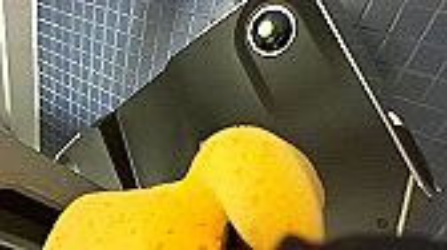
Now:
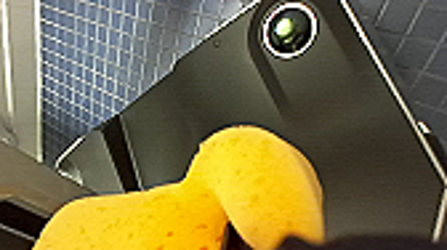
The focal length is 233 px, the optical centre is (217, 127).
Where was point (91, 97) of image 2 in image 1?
[88, 94]
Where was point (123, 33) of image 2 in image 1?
[119, 32]
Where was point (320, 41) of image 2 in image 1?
[299, 41]
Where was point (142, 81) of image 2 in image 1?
[137, 78]
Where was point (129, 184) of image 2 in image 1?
[126, 182]
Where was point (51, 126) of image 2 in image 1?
[49, 123]
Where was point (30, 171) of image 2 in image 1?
[33, 164]
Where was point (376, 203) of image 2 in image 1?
[351, 190]
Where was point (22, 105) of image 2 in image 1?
[19, 103]
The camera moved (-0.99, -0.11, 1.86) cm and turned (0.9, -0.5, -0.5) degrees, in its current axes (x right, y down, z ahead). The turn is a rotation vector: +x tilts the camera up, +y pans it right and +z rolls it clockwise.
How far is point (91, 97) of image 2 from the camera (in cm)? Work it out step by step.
In image 1: (88, 94)
Lens distortion: small
Without the rotation = (88, 94) rotated by (-0.9, 0.5, 0.5) degrees = (91, 97)
Parallax in x = 91 - 91 = 0 px, too small to triangulate
Estimated depth ≈ 84.1 cm
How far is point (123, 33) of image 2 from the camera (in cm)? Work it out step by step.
In image 1: (119, 32)
Lens distortion: small
Without the rotation = (119, 32) rotated by (-0.9, 0.5, 0.5) degrees = (123, 36)
Parallax in y = 36 - 33 = 3 px, too small to triangulate
Estimated depth ≈ 70.5 cm
